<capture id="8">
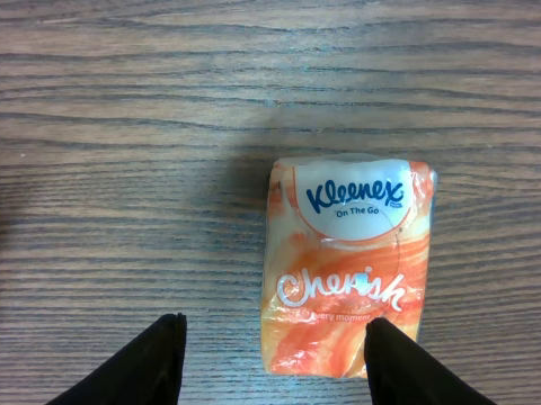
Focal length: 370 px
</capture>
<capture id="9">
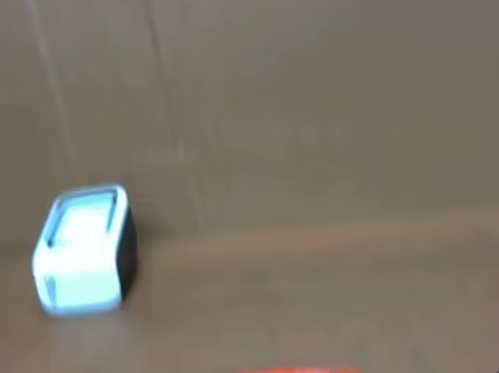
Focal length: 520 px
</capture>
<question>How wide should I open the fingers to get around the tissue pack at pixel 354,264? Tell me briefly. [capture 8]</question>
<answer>Looks like 52 mm.</answer>
